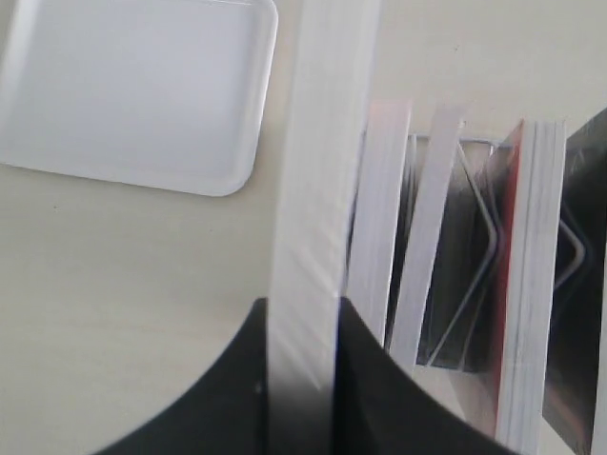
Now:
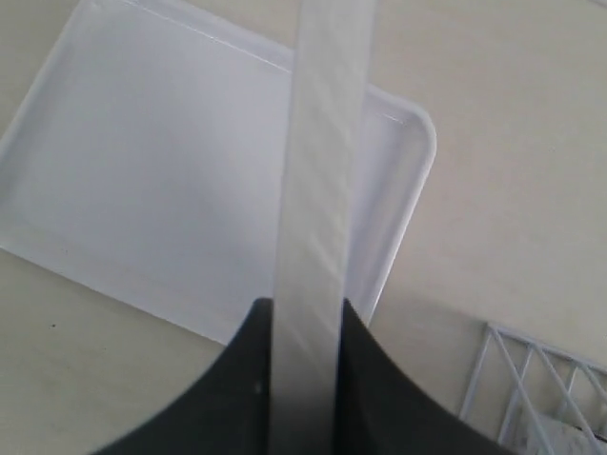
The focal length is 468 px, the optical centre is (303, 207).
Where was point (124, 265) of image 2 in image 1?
[90, 156]
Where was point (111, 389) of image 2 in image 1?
[102, 235]
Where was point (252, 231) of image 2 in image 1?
[168, 112]
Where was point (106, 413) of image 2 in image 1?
[102, 251]
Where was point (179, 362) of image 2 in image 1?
[140, 209]
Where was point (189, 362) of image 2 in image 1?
[146, 207]
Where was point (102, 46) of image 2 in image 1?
[44, 18]
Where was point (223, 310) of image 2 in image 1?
[160, 169]
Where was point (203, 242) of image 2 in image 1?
[137, 128]
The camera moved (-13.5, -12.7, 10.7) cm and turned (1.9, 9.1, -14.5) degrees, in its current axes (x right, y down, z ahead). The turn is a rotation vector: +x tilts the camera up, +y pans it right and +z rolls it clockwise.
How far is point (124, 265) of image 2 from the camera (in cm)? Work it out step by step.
Match in image 1: (90, 156)
Lens distortion: small
Corrected for the turn = (90, 156) rotated by (-1.9, -9.1, 14.5) degrees = (15, 102)
Disparity in y = 102 - 265 = -163 px
Pixels from centre = 102 - 207 = -105 px
Depth = (focal length * move down - pixels from centre * move ahead) / disparity = (468 * (-12.7) - (-105) * 10.7) / (-163) = (-5943.6 - (-1123.5)) / (-163) = -4820.1 / (-163) = 29.6 cm
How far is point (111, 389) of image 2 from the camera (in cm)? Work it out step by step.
Match in image 1: (102, 235)
Lens distortion: small
Corrected for the turn = (102, 235) rotated by (-1.9, -9.1, 14.5) degrees = (4, 188)
Disparity in y = 188 - 389 = -201 px
Pixels from centre = 188 - 207 = -19 px
Depth = (focal length * move down - pixels from centre * move ahead) / disparity = (468 * (-12.7) - (-19) * 10.7) / (-201) = (-5943.6 - (-203.3)) / (-201) = -5740.3 / (-201) = 28.6 cm
